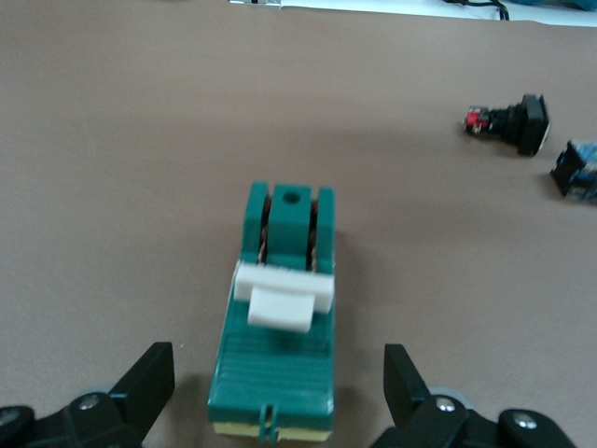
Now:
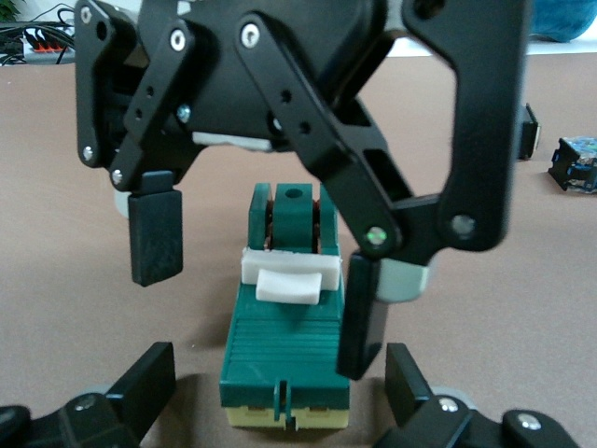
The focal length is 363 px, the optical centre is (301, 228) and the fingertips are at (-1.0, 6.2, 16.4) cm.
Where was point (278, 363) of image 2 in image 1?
[265, 386]
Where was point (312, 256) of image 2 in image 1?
[307, 275]
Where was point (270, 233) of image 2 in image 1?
[264, 238]
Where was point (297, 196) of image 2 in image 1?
[294, 201]
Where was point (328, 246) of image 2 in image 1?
[323, 260]
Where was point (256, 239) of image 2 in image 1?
[251, 245]
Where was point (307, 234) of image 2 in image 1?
[302, 242]
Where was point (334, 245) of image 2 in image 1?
[329, 263]
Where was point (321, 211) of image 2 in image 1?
[318, 220]
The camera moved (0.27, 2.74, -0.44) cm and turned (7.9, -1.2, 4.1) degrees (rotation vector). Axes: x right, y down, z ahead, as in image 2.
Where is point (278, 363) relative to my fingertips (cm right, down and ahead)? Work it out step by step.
In image 1: (265, 386)
Lens distortion: small
With the camera's turn undone = (265, 386) rotated by (-7.9, 1.2, -4.1) degrees = (284, 452)
Shift in y = 452 - 363 = 89 px
Pixels from centre = 452 - 228 = 224 px
Depth = (focal length * move down - pixels from centre * move ahead) / shift = (363 * 2.74 - 224 * (-0.44)) / 89 = (994.62 - (-98.56)) / 89 = 1093.18 / 89 = 12.3 cm
Right of the camera = (x - centre x) * depth / focal length = (278 - 301) * 12.3 / 363 = -0.8 cm
Down from the camera = (y - centre y) * depth / focal length = (363 - 228) * 12.3 / 363 = 4.6 cm
From the fingertips = (right, down, depth) - fingertips = (-0.8, 4.6, 12.3) - (-1.0, 6.2, 16.4) = (0.2, -1.6, -4.1) cm
Between the fingers? no
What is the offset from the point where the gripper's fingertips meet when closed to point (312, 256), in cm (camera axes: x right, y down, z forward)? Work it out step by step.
In image 1: (307, 275)
Lens distortion: small
With the camera's turn undone = (307, 275) rotated by (-7.9, 1.2, -4.1) degrees = (320, 326)
Shift in y = 326 - 256 = 70 px
Pixels from centre = 326 - 228 = 98 px
Depth = (focal length * move down - pixels from centre * move ahead) / shift = (363 * 2.74 - 98 * (-0.44)) / 70 = (994.62 - (-43.12)) / 70 = 1037.74 / 70 = 14.8 cm
Right of the camera = (x - centre x) * depth / focal length = (312 - 301) * 14.8 / 363 = 0.4 cm
Down from the camera = (y - centre y) * depth / focal length = (256 - 228) * 14.8 / 363 = 1.1 cm
From the fingertips = (right, down, depth) - fingertips = (0.4, 1.1, 14.8) - (-1.0, 6.2, 16.4) = (1.4, -5.1, -1.6) cm
Between the fingers? no
